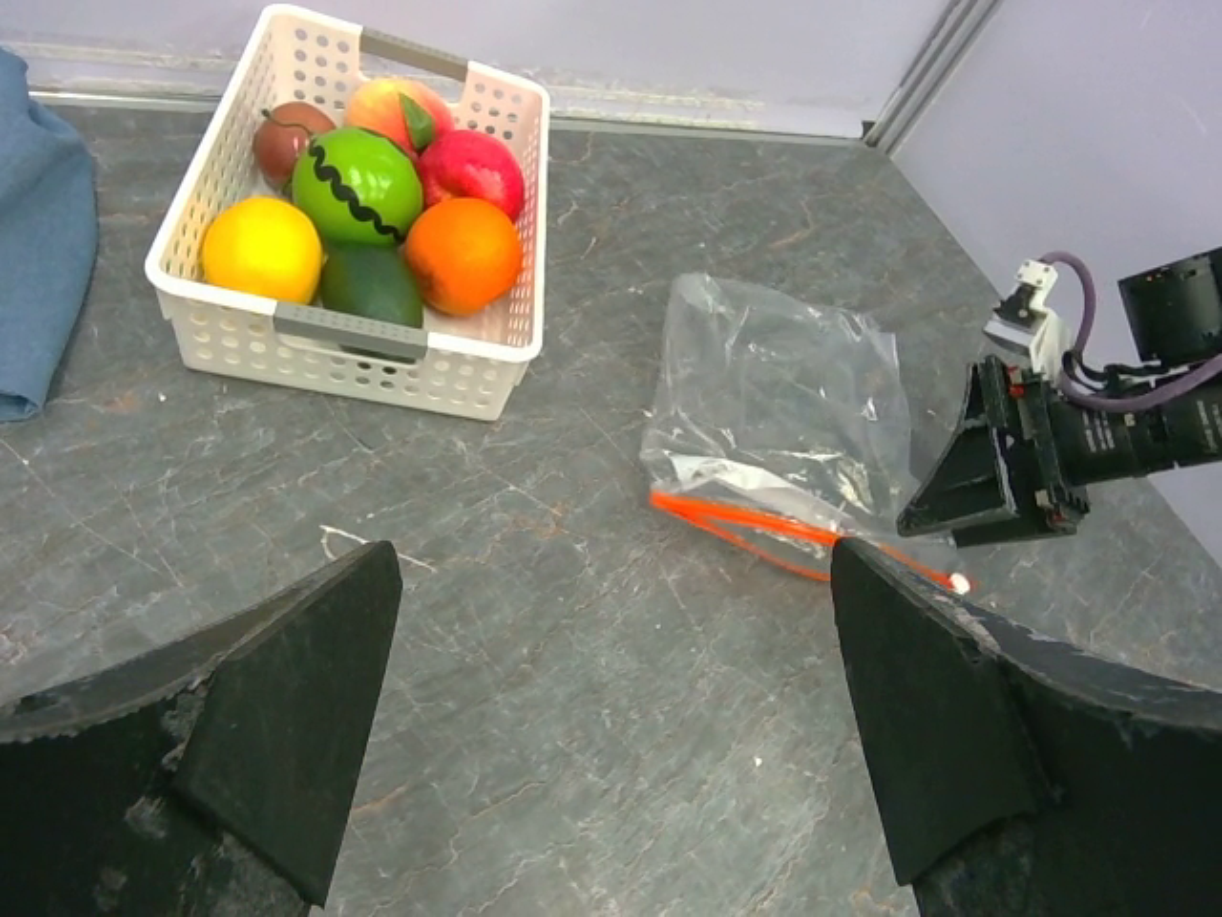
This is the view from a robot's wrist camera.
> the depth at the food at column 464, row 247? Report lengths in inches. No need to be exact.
Roughly 19 in
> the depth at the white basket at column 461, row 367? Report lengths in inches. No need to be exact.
Roughly 17 in
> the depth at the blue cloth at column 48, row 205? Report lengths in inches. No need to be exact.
Roughly 18 in
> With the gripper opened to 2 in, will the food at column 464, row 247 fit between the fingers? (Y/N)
N
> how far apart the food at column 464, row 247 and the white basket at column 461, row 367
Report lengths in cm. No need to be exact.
Roughly 9 cm
